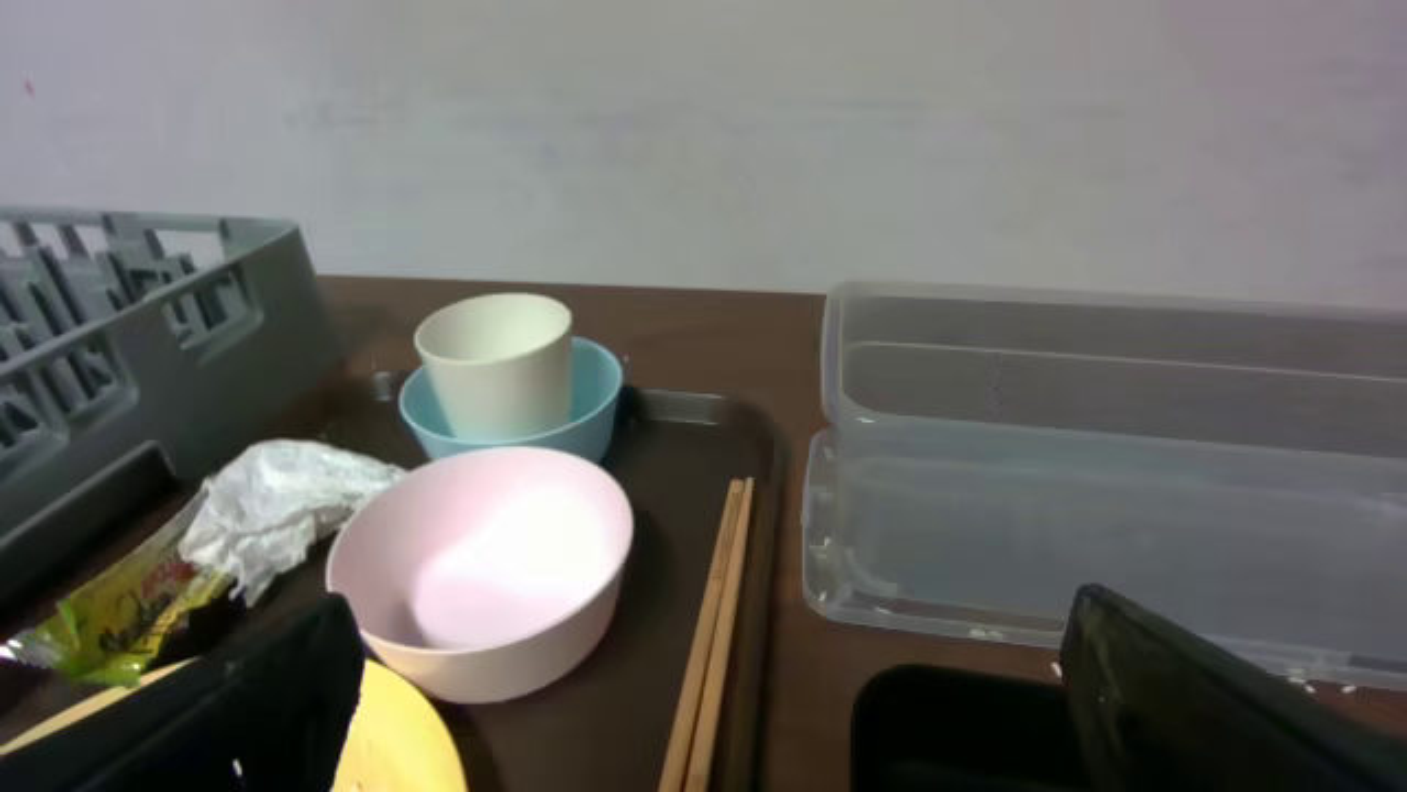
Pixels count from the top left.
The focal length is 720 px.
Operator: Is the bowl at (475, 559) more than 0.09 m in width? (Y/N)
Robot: Y
